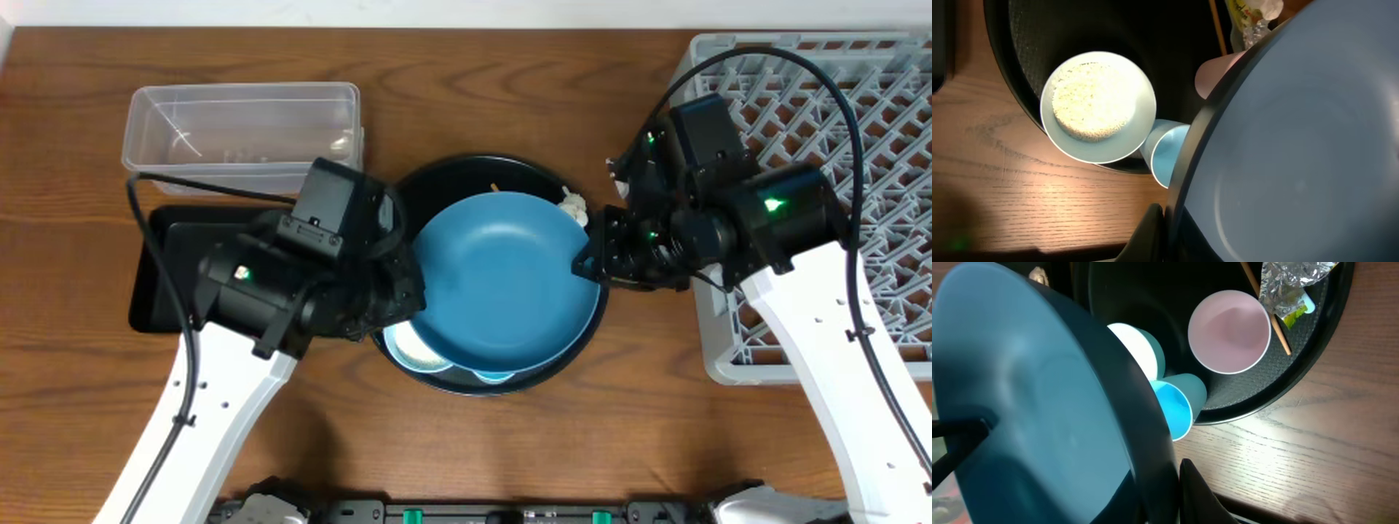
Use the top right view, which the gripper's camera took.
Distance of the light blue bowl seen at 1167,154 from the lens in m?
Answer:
It's 0.300 metres away.
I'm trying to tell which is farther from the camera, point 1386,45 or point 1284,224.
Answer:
Point 1284,224 is the farther one.
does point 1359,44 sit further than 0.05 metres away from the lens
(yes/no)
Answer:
yes
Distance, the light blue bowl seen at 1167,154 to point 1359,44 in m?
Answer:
Roughly 0.221 metres in a straight line.
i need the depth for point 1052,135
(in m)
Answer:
0.241 metres.
